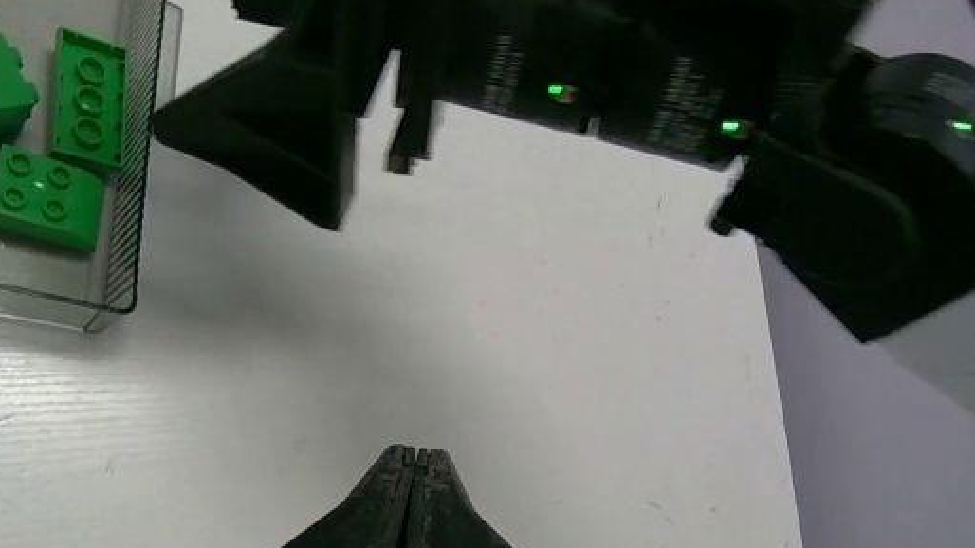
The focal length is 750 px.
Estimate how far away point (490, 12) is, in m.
0.231
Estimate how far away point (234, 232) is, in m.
0.409
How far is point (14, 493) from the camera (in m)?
0.325
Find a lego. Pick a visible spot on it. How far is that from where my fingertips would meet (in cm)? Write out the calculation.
Where the fingertips would meet: pixel (416, 464), depth ≈ 14.9 cm
Lego: pixel (46, 201), depth ≈ 32.4 cm
Forward = object depth - fingertip depth = 32.4 - 14.9 = 17.5 cm
Right of the fingertips ≈ -16.8 cm
Down from the fingertips ≈ -9.5 cm
Straight-line distance = √(forward² + right² + down²) = √(17.5² + (-16.8)² + (-9.5)²) = 26.1 cm
